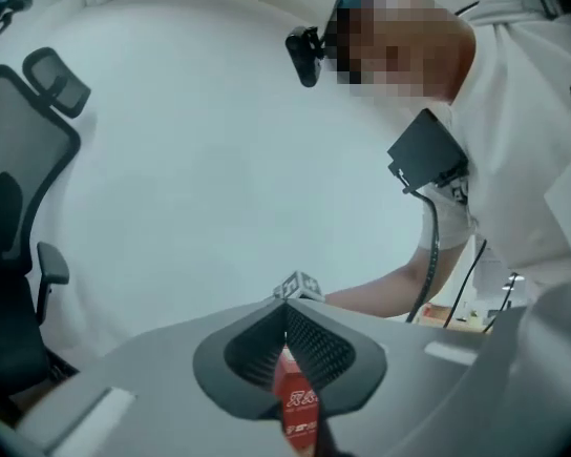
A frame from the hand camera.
In this image, the depth of the point at (346, 356) is roughly 5 cm.
The distance between the lens and the point at (319, 344) is 7 cm.
In this image, the depth of the point at (300, 329) is roughly 9 cm.
The point at (330, 326) is at a depth of 7 cm.
The distance from the camera to the point at (310, 313) is 9 cm.
Between the point at (252, 350) and the point at (273, 330), the one closer to the camera is the point at (252, 350).
